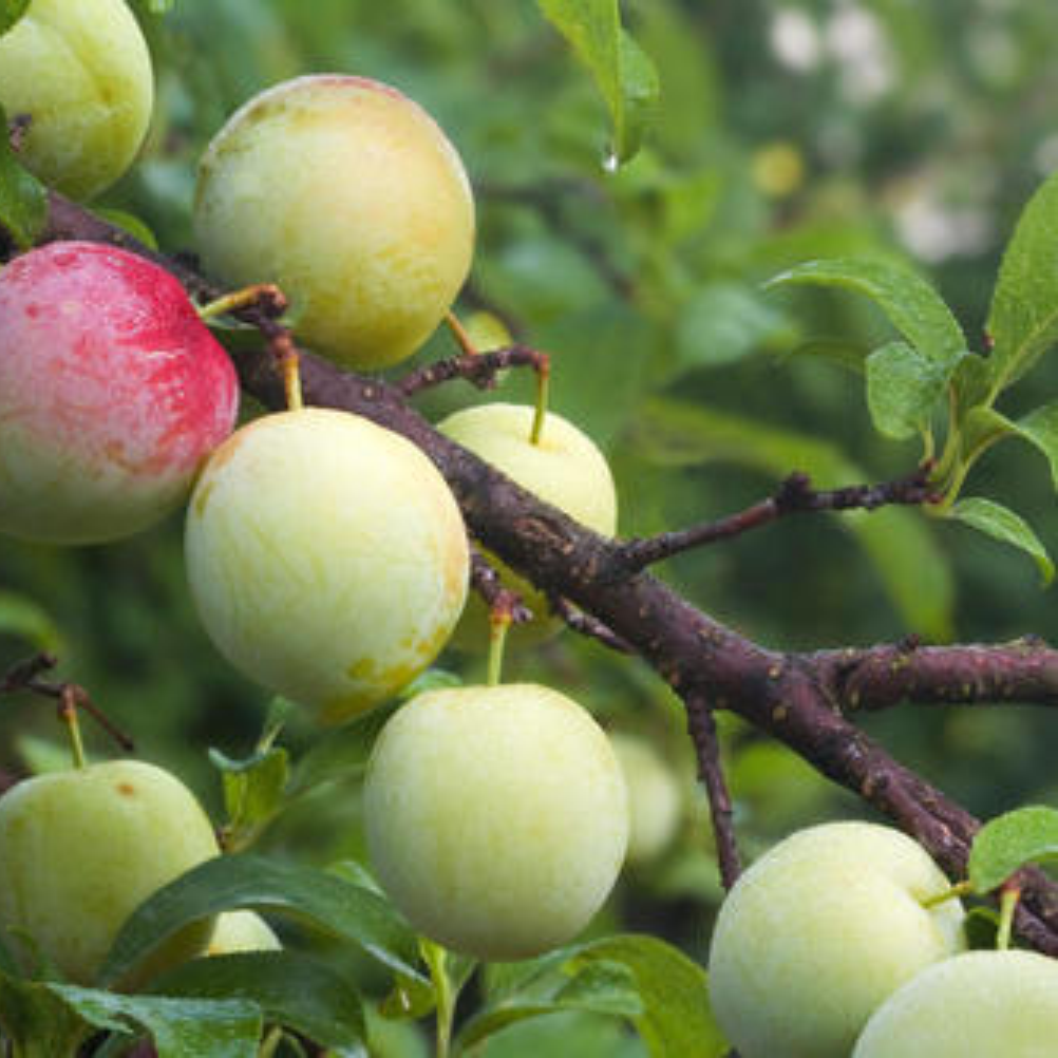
Question: distance from camera to the brown branch near x=777, y=508?
Answer: about 41.8 cm

Question: Give the depth of the yellow-green plum near x=324, y=559 relative to the camera.
Answer: about 40.6 cm

Question: Find the depth of the green leaf near x=264, y=894.
Answer: about 44.8 cm

